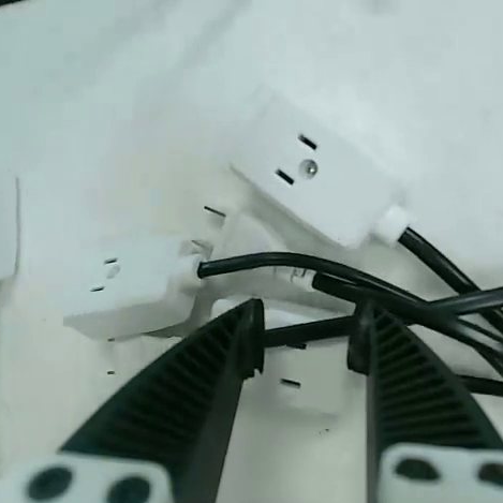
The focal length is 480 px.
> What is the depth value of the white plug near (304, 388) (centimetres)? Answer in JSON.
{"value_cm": 14.1}
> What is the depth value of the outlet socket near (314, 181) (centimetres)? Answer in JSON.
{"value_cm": 13.6}
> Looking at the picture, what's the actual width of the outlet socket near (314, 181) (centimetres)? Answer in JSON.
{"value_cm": 2.5}
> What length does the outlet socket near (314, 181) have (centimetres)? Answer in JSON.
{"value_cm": 4.7}
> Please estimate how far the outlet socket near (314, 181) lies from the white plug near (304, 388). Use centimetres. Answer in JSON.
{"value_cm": 6.0}
